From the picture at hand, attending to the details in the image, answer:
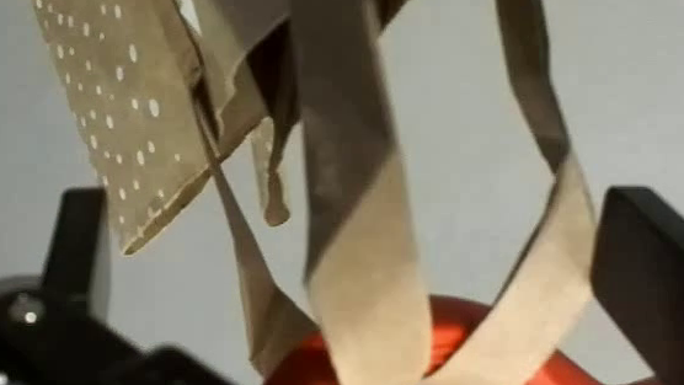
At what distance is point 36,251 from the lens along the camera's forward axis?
1023 mm

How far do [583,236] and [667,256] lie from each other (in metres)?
0.028

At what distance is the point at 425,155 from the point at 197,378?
631 mm

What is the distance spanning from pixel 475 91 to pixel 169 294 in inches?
16.26

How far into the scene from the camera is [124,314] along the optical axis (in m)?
0.985

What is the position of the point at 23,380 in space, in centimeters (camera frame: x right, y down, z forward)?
(-3.7, 2.2, 10.3)

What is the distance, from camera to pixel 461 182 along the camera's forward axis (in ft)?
2.297

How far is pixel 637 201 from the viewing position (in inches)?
6.37

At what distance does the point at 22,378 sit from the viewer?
103mm

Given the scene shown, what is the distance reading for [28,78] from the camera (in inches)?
39.55

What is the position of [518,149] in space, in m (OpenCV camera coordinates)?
(0.121, -0.031, 0.666)

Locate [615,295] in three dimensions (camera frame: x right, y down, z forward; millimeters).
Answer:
(46, 17, 167)

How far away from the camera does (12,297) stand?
113 mm

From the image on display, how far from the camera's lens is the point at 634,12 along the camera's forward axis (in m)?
0.599

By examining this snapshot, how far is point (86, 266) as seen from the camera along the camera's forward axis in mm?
127
